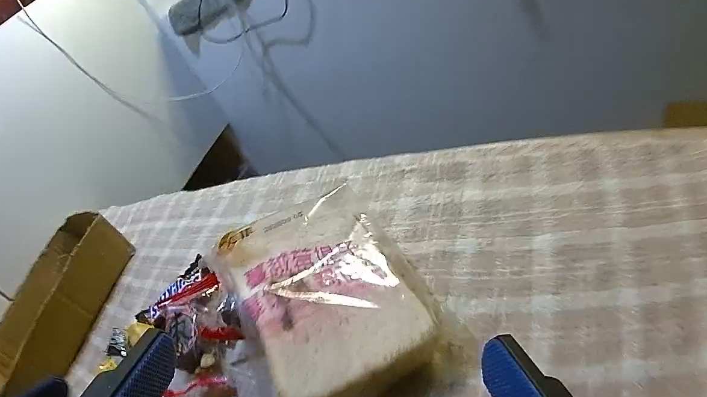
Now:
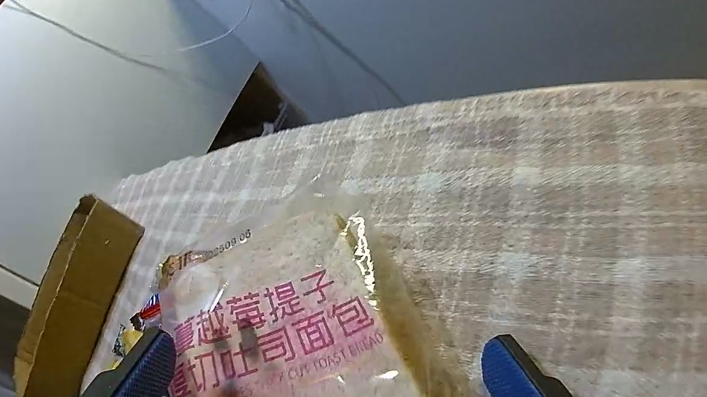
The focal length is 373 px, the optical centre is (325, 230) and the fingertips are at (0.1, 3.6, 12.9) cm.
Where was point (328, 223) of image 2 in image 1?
[347, 217]
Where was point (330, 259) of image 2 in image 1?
[354, 237]
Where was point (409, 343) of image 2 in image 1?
[408, 284]
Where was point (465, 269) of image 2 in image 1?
[435, 250]
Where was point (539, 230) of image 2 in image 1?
[481, 225]
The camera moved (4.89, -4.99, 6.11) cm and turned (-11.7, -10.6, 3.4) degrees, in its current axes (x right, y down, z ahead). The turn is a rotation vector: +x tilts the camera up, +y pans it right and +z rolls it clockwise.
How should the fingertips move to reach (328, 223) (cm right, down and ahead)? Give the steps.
Match in image 1: (347, 217)
Lens distortion: small
With the camera's turn undone = (347, 217) rotated by (11.7, 10.6, -3.4) degrees = (417, 134)
Parallax in x = 417 - 328 = 89 px
Pixels from centre = 417 - 325 = 92 px
Depth = (focal length * move right - pixels from centre * move ahead) / parallax = (373 * 4.89 - 92 * 6.11) / 89 = (1823.97 - 562.12) / 89 = 1261.85 / 89 = 14.2 cm
Right of the camera = (x - centre x) * depth / focal length = (328 - 325) * 14.2 / 373 = 0.1 cm
Down from the camera = (y - centre y) * depth / focal length = (223 - 230) * 14.2 / 373 = -0.3 cm
Offset = (right, down, depth) - fingertips = (0.1, -0.3, 14.2) - (0.1, 3.6, 12.9) = (0.0, -3.9, 1.3) cm
Between the fingers? no
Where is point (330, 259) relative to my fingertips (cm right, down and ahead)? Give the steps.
Match in image 1: (354, 237)
Lens distortion: small
With the camera's turn undone = (354, 237) rotated by (11.7, 10.6, -3.4) degrees = (425, 155)
Parallax in y = 155 - 259 = -104 px
Pixels from centre = 155 - 230 = -75 px
Depth = (focal length * move down - pixels from centre * move ahead) / parallax = (373 * (-4.99) - (-75) * 6.11) / (-104) = (-1861.27 - (-458.25)) / (-104) = -1403.02 / (-104) = 13.5 cm
Right of the camera = (x - centre x) * depth / focal length = (330 - 325) * 13.5 / 373 = 0.2 cm
Down from the camera = (y - centre y) * depth / focal length = (259 - 230) * 13.5 / 373 = 1.0 cm
Offset = (right, down, depth) - fingertips = (0.2, 1.0, 13.5) - (0.1, 3.6, 12.9) = (0.1, -2.6, 0.6) cm
Between the fingers? no
